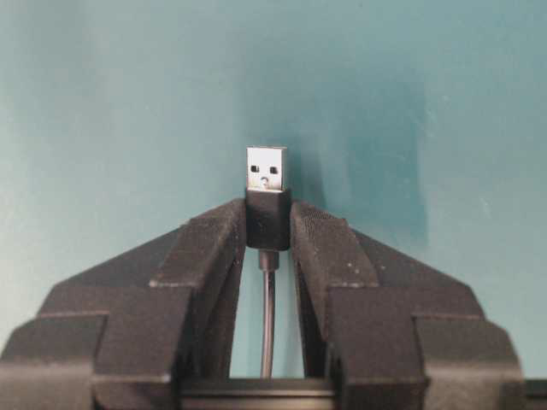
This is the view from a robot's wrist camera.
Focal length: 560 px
I'm trying to figure out if point x=542, y=75 or point x=276, y=338 is closer to the camera. Which?
point x=542, y=75
Find the depth of the USB at x=267, y=182. (Unit: inches) Leave out the unit.
6
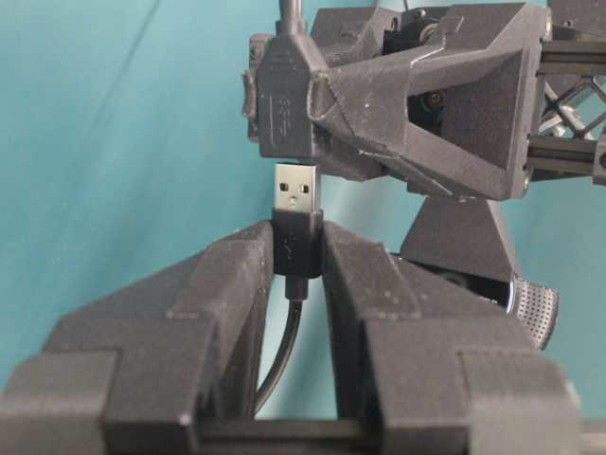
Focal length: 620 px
I'm trying to figure out if the USB at x=298, y=194 or point x=93, y=416 is closer to the camera. Which?
point x=93, y=416
Find the depth of point x=43, y=15. (Unit: inches) Leave out the unit.
9
